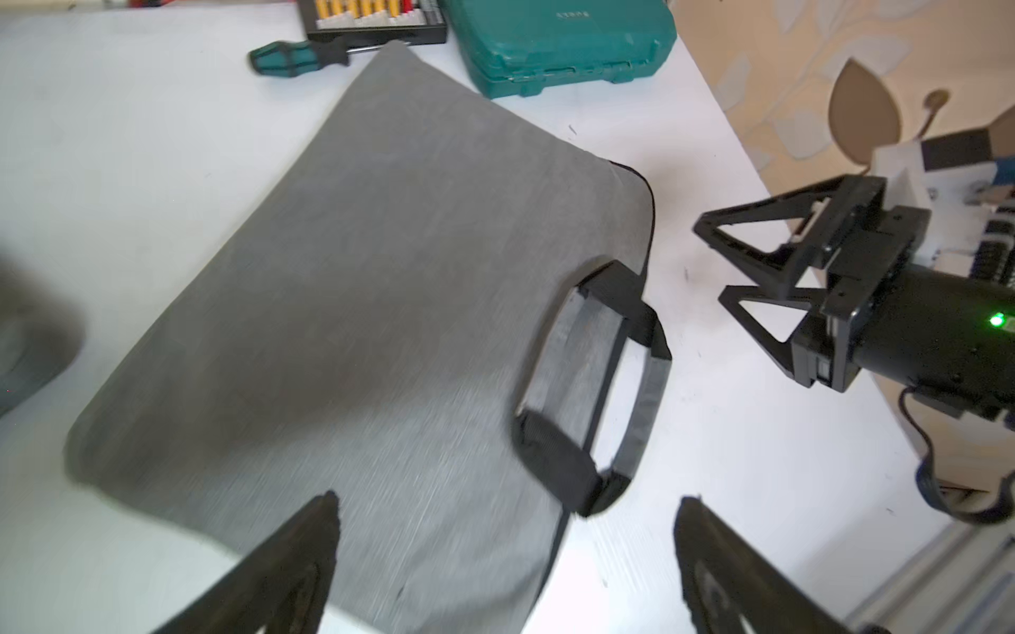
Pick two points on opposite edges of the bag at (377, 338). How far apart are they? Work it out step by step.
True size ≈ 34.6 cm
Edge pixels: (220, 251), (630, 478)
Size in the image = sqrt((630 - 220)^2 + (478 - 251)^2) = 469 px
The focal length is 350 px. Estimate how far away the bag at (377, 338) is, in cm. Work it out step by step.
Depth = focal length * true size / size in the image = 350 * 34.6 / 469 = 25.8 cm
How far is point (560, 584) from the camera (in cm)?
26.5
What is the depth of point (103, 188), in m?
0.274
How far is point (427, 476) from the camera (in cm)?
23.8
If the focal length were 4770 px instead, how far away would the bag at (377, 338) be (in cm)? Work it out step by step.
Depth = focal length * true size / size in the image = 4770 * 34.6 / 469 = 351.9 cm
